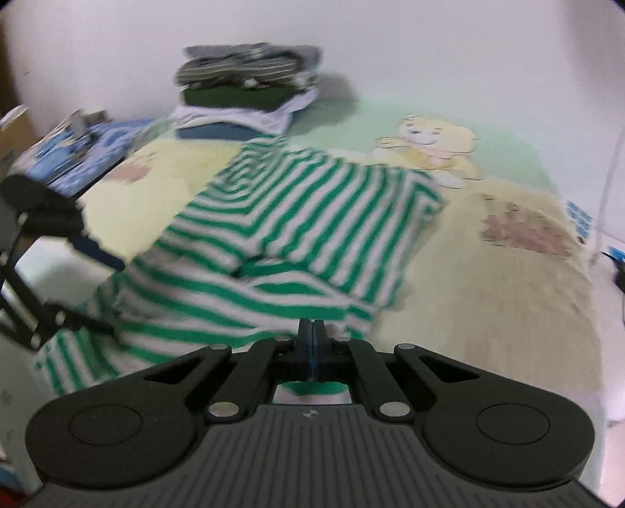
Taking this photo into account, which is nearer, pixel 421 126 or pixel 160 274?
pixel 160 274

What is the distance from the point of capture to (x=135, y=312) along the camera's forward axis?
203 millimetres

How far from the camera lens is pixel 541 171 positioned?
0.359 metres

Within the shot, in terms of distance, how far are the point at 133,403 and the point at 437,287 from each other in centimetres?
23.1

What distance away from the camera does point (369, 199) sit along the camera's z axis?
0.260 m

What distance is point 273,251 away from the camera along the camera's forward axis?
21.9 centimetres

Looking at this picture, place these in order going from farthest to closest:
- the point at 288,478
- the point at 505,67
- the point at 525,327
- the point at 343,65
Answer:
the point at 343,65 > the point at 505,67 > the point at 525,327 > the point at 288,478

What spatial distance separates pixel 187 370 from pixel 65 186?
68.2cm

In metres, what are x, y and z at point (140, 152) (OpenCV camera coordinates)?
(-0.337, -0.201, 0.480)

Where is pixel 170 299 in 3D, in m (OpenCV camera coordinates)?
(-0.109, 0.036, 0.206)

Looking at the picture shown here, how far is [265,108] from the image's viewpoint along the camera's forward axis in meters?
0.401

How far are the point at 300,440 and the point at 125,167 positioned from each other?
1.820 feet

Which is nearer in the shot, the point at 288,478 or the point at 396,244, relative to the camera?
the point at 288,478

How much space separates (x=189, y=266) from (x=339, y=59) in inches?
20.08

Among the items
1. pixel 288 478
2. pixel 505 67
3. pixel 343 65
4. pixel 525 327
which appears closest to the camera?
pixel 288 478

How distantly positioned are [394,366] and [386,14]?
58.0 cm

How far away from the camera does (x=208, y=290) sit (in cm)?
20.7

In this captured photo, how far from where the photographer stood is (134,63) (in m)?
0.623

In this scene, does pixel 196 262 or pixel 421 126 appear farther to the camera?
pixel 421 126

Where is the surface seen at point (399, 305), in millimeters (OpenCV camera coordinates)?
(70, 40, 219)

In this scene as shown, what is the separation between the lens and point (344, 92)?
0.543 metres

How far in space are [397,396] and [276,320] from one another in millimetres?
137

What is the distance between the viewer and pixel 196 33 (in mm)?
520
